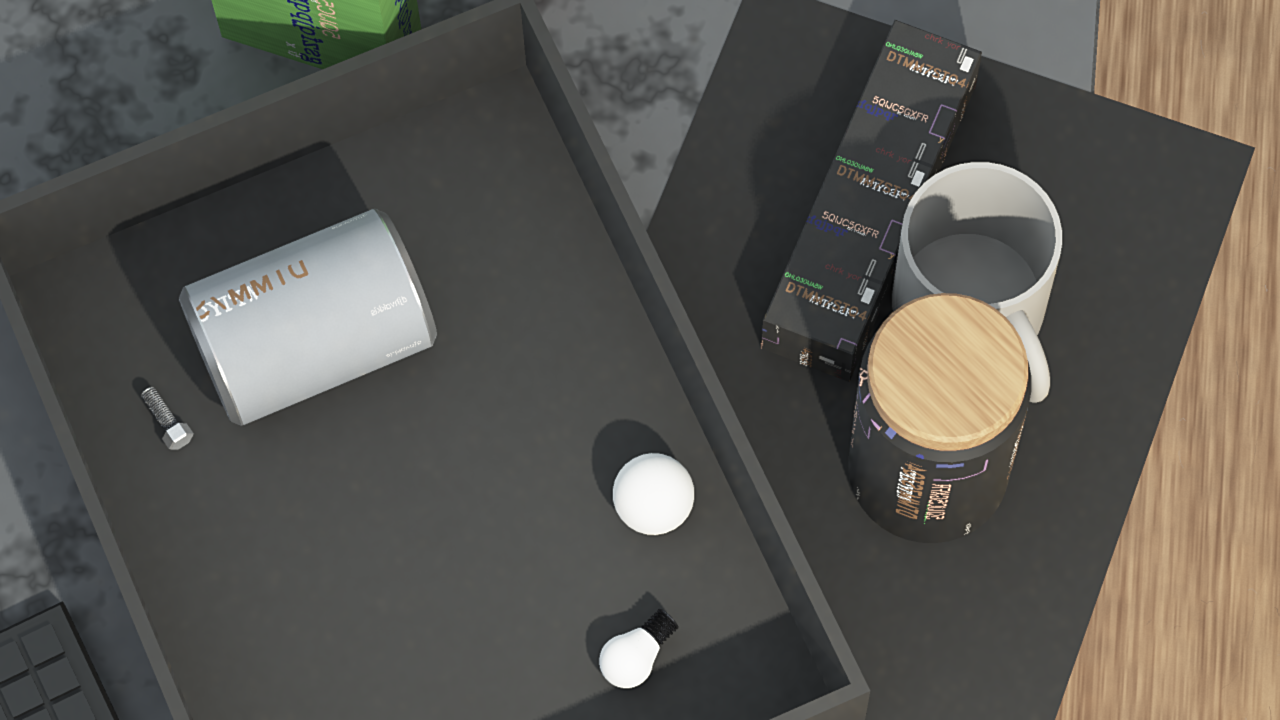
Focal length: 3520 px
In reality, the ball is 0.04 metres wide.
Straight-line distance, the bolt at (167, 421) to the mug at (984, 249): 0.42 metres.
